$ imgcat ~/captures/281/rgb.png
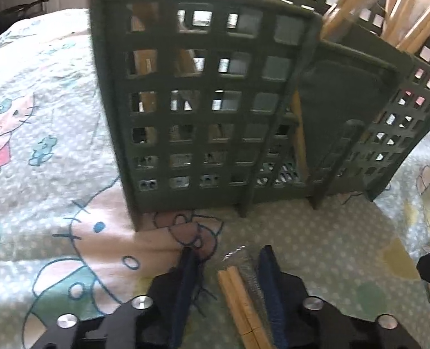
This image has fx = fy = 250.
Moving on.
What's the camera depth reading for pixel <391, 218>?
It's about 153 mm away.
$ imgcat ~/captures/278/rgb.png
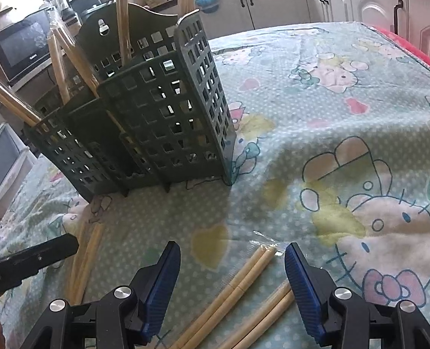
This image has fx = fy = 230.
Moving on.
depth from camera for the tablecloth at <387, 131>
Around 147 mm.
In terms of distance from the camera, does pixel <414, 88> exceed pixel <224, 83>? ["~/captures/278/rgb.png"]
No
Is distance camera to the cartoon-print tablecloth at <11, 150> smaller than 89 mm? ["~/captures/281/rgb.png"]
No
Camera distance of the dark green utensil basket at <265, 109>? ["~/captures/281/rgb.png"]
Around 90 mm.
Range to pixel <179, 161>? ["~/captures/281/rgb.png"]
106 mm from the camera.
